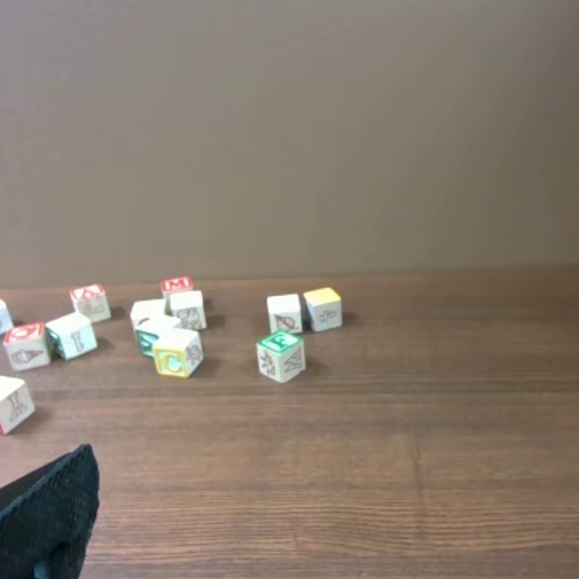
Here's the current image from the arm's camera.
Sideways, where's the pale cube @ (280,348) compared to the fingertips? -> 2.3 inches left
Looking down the gripper's axis, how far ahead of the tips is the pale cube @ (280,348)? -> about 11.9 inches
